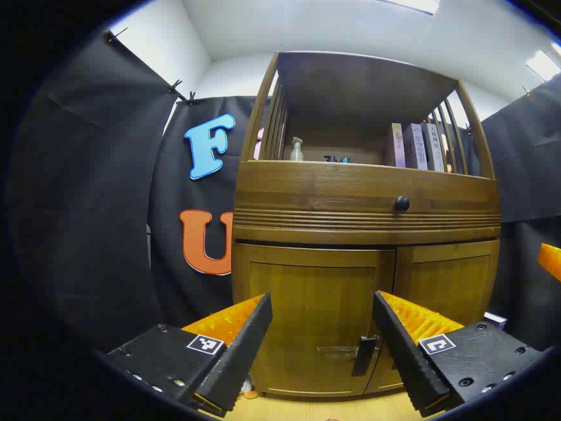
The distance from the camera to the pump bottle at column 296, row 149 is 628 mm.
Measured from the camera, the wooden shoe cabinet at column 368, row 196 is 291 mm away.
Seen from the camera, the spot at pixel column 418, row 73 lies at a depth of 367 mm.
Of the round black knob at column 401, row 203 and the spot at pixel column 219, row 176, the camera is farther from the spot at pixel column 219, row 176.
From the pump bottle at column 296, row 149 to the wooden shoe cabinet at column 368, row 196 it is 400 mm.
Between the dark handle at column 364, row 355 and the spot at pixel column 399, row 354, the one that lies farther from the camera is the dark handle at column 364, row 355.
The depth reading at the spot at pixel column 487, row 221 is 244 mm.
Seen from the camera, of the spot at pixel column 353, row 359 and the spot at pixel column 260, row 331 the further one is the spot at pixel column 353, row 359.
